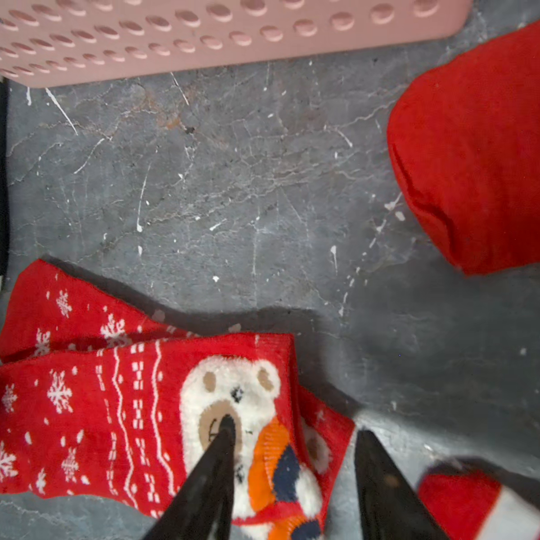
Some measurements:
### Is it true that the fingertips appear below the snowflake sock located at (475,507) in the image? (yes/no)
No

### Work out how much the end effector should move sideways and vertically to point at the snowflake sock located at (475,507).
Right by 6.7 cm; down by 3.9 cm

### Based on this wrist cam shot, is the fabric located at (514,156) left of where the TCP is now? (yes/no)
No

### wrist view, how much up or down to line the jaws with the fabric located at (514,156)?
Up by 7.3 cm

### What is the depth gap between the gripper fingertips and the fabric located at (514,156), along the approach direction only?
Around 5.7 cm

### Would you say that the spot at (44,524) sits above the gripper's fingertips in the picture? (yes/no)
No

